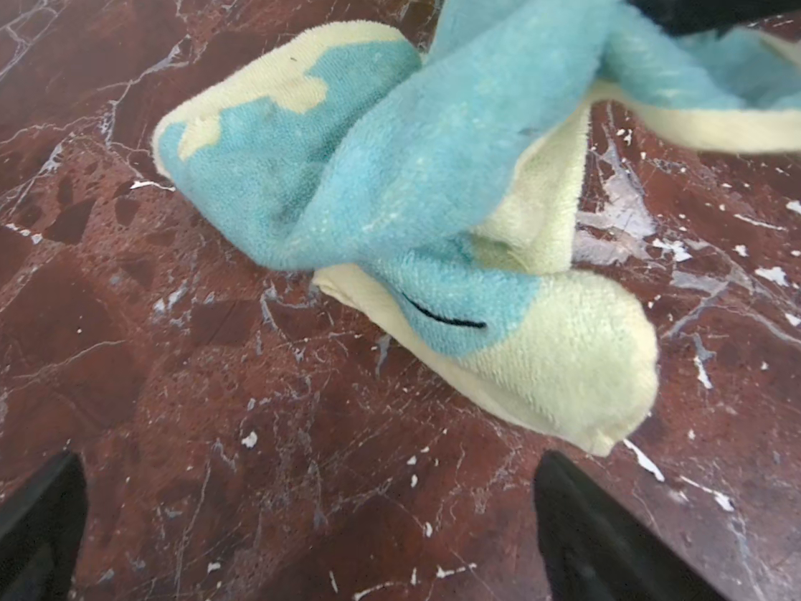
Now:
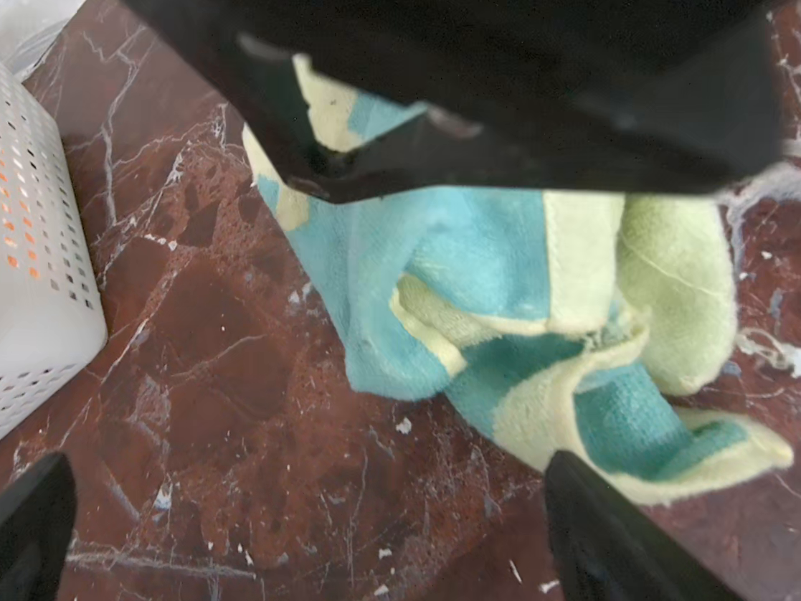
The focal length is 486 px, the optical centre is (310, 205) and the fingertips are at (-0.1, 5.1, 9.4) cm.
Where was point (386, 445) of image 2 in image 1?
[230, 458]
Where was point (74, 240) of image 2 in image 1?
out of view
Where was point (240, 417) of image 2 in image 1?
[84, 425]
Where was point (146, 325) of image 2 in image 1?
out of view
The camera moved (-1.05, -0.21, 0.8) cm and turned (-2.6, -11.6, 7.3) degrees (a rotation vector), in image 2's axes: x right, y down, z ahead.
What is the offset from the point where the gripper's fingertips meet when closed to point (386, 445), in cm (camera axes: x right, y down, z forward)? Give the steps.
Match in image 1: (230, 458)
Lens distortion: small, but non-square pixels can throw off triangulation
Depth ≈ 19.3 cm
Right of the camera ≈ 3.1 cm
Down from the camera ≈ 8.9 cm
From the fingertips = (right, down, depth) - fingertips = (3.1, 8.9, 19.3) - (-0.1, 5.1, 9.4) = (3.2, 3.8, 9.9) cm
Would the fingertips close on that exact spot? no
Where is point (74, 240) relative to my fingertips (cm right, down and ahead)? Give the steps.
Match in image 1: out of view, so can't triangulate
Depth ≈ 29.0 cm
Right of the camera = (x - centre x) · depth / focal length = (74 - 310) · 29.0 / 486 = -14.1 cm
Down from the camera = (y - centre y) · depth / focal length = (240 - 205) · 29.0 / 486 = 2.1 cm
From the fingertips = (right, down, depth) - fingertips = (-14.1, 2.1, 29.0) - (-0.1, 5.1, 9.4) = (-14.0, -3.0, 19.6) cm
Would the fingertips close on that exact spot? no
